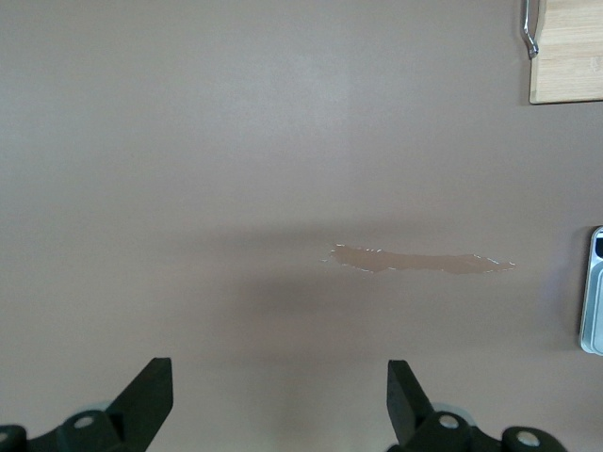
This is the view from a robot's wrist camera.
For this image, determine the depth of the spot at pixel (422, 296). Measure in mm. 571mm
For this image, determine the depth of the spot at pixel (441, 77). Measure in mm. 501mm
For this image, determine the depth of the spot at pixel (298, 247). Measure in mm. 555mm
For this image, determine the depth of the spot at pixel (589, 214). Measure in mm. 540mm
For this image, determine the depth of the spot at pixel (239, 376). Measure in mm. 602mm
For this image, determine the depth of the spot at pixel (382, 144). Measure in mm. 521mm
